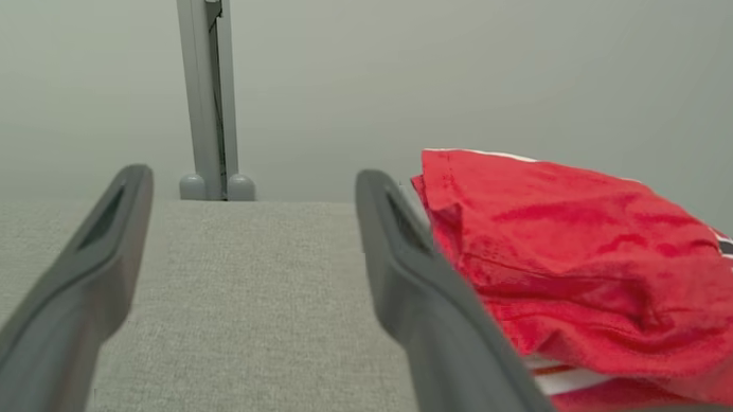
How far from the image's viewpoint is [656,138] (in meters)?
0.768

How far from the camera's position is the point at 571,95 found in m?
0.727

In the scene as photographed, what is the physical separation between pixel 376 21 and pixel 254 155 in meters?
0.250

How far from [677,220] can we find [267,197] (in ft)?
1.765

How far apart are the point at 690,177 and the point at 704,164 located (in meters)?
0.024

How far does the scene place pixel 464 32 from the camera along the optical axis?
67.1 cm

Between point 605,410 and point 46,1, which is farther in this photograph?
point 46,1

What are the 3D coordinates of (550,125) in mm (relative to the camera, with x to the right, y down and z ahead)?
(240, -111, 747)

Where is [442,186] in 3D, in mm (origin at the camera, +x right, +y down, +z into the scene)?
(47, -14, 354)

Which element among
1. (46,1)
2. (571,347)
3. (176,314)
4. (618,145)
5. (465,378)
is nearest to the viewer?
(465,378)

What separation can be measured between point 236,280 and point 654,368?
23.1 cm

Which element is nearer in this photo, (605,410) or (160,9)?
(605,410)

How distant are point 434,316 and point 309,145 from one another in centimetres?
66.6

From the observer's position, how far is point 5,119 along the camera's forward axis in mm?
669

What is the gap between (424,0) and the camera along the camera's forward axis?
0.646m

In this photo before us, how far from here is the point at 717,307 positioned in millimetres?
282

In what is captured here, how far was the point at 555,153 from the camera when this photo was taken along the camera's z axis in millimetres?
766

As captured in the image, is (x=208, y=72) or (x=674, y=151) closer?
(x=208, y=72)

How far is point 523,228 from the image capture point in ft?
1.038

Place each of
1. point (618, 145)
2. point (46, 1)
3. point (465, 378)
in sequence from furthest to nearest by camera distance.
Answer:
point (618, 145) → point (46, 1) → point (465, 378)

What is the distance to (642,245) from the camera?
33.0 centimetres

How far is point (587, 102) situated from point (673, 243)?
1.476ft

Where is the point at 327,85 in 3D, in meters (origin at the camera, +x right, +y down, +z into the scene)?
(-0.052, -0.163, 0.690)
